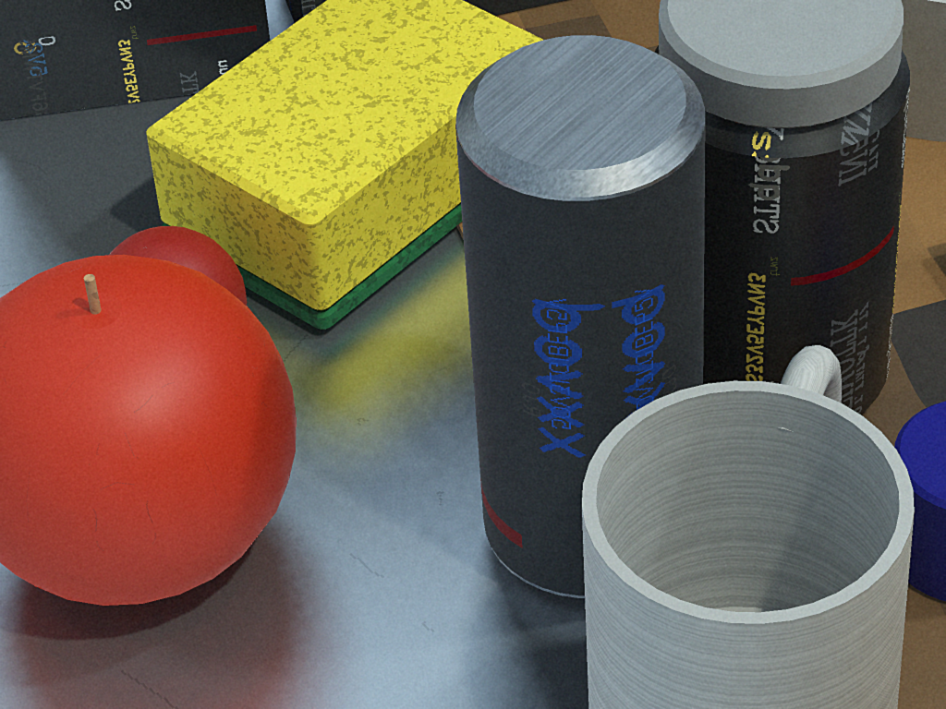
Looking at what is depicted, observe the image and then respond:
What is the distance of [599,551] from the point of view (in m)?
0.589

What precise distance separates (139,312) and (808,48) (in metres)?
0.163

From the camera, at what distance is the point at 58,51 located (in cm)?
81.0

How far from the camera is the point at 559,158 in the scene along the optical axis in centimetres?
59.0

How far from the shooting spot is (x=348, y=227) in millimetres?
736

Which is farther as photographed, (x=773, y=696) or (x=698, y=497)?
(x=698, y=497)

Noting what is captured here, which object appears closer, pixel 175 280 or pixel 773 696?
pixel 773 696

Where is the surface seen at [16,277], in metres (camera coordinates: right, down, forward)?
(-0.124, -0.021, 0.776)

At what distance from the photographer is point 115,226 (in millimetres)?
789

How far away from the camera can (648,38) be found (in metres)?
0.833

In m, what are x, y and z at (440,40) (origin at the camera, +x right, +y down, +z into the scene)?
(-0.009, -0.085, 0.773)

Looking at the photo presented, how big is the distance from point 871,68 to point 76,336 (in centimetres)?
18.9

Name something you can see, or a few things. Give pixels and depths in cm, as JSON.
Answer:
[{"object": "sponge", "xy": [331, 149], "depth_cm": 74.2}, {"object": "can", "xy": [575, 274], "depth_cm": 60.2}]

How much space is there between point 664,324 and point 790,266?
5.7 cm

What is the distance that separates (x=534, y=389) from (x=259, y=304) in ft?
0.502

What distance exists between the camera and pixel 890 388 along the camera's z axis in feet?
2.379

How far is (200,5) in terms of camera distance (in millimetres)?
807
